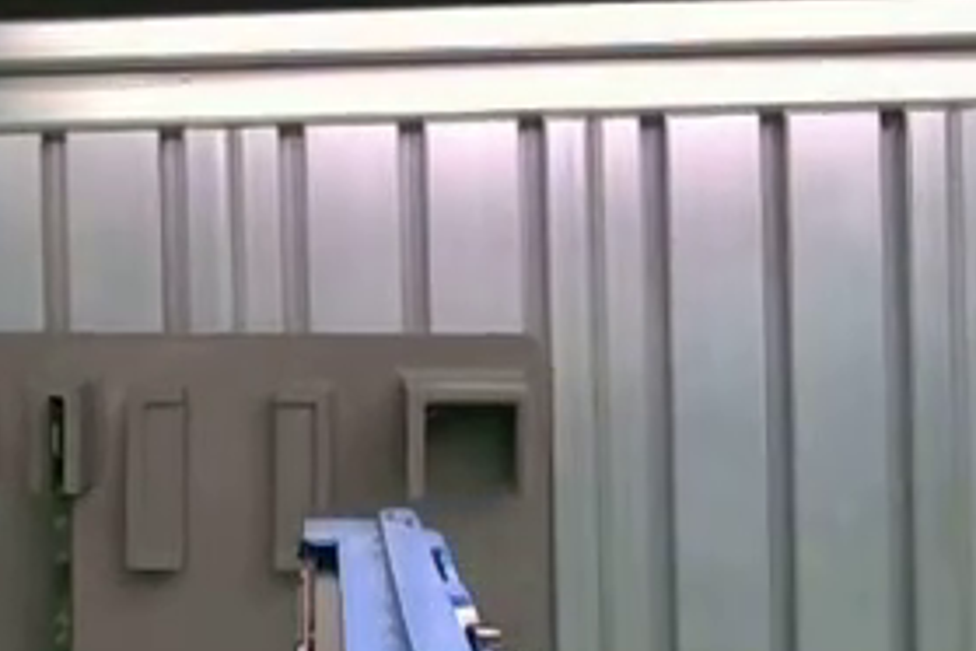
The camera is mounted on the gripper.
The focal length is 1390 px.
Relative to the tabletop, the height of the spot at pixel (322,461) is 1.8cm.
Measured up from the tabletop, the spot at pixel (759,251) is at 0.0cm.
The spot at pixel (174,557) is 1.6cm above the tabletop.
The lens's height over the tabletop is 45.9cm.
